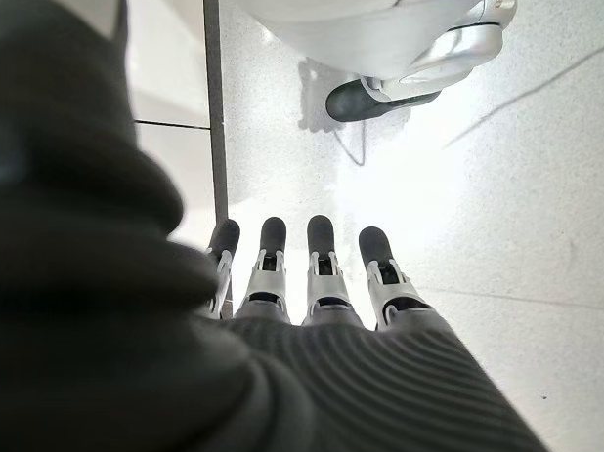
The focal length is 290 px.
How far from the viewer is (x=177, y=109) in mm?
381

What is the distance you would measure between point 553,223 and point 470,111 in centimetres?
21.8

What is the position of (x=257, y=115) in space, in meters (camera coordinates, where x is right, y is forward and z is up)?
(-0.079, 0.509, 0.194)

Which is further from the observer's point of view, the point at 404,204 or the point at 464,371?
the point at 404,204

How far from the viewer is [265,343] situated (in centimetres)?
6.8

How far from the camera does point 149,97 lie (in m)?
0.330

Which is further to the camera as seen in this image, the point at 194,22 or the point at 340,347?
the point at 194,22

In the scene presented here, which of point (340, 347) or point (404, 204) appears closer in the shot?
point (340, 347)

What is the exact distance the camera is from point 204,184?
452 millimetres

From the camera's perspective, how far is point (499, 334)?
1.784ft

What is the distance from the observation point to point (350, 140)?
50.9 centimetres

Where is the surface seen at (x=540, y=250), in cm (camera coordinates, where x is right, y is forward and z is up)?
(38.1, 50.3, -4.0)

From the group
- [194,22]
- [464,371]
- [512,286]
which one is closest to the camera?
[464,371]

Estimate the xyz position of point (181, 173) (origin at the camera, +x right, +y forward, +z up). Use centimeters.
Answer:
(-16.9, 39.3, 7.4)

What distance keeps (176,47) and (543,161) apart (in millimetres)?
554

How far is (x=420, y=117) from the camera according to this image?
48.7cm

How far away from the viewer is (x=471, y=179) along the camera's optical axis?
496 millimetres

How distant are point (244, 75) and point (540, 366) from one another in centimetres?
72.4

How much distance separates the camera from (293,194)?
0.530m

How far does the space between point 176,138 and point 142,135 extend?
6.6 cm

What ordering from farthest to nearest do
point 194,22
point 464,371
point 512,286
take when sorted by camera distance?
point 512,286
point 194,22
point 464,371

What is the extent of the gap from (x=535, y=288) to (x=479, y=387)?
577mm

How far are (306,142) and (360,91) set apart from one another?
11.4 cm
